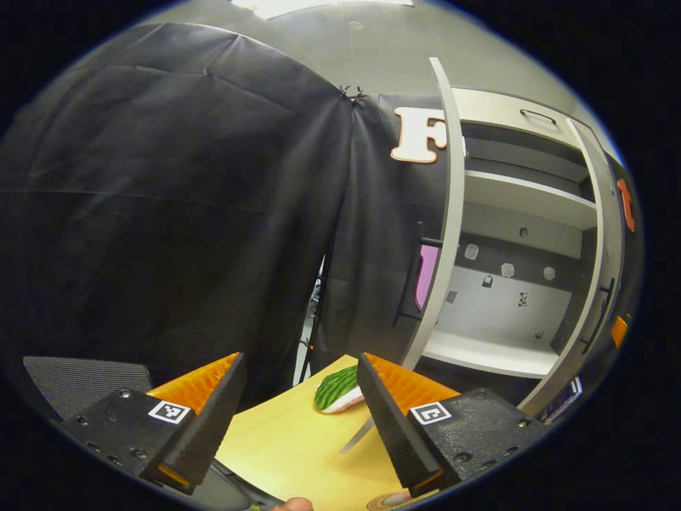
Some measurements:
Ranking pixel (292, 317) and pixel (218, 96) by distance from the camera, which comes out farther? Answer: pixel (292, 317)
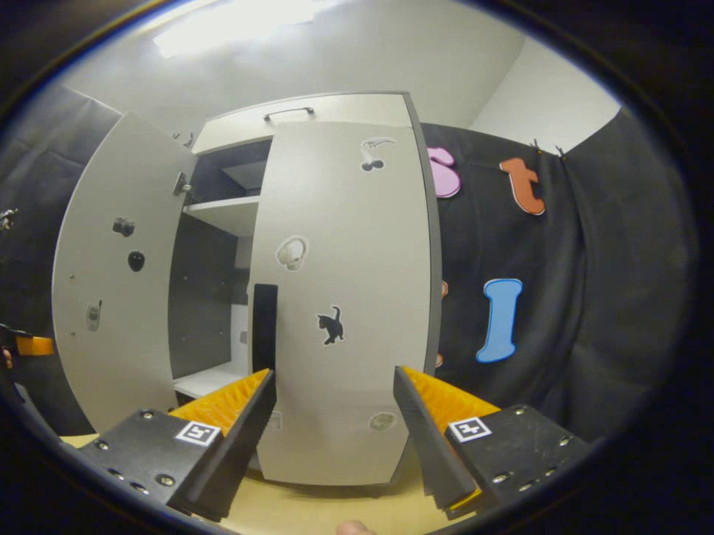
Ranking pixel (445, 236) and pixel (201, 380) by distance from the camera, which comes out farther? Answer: pixel (445, 236)
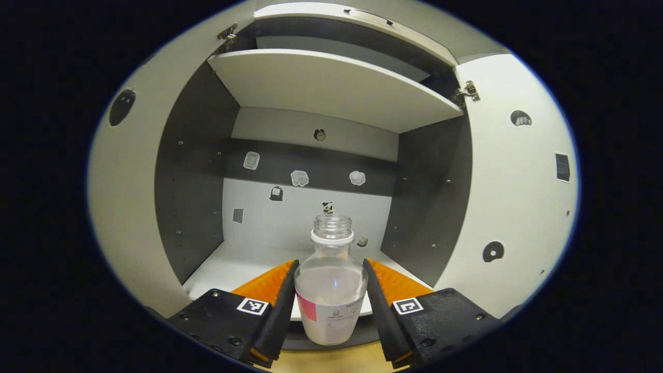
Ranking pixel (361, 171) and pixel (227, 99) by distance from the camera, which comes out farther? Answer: pixel (361, 171)
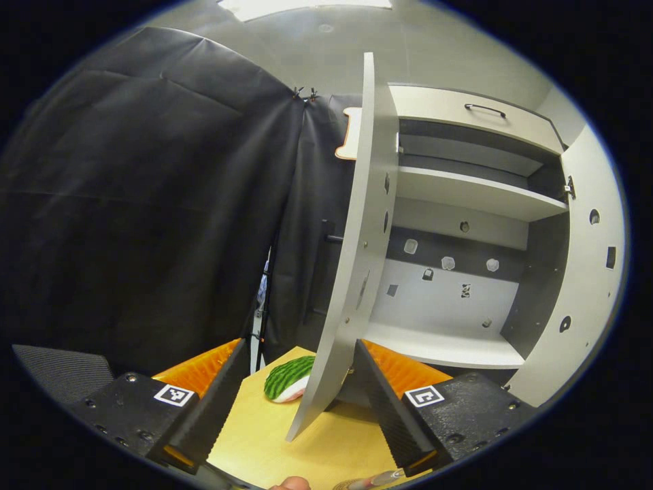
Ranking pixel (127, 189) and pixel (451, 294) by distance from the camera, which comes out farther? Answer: pixel (451, 294)
